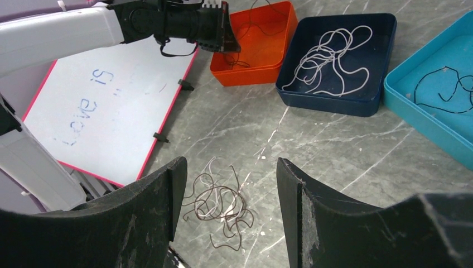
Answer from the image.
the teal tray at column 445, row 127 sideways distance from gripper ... right: 11.2 inches
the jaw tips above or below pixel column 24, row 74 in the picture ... below
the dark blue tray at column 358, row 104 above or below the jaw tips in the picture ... above
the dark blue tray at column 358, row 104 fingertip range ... 13.0 inches
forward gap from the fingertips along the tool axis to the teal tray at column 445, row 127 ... 5.3 inches
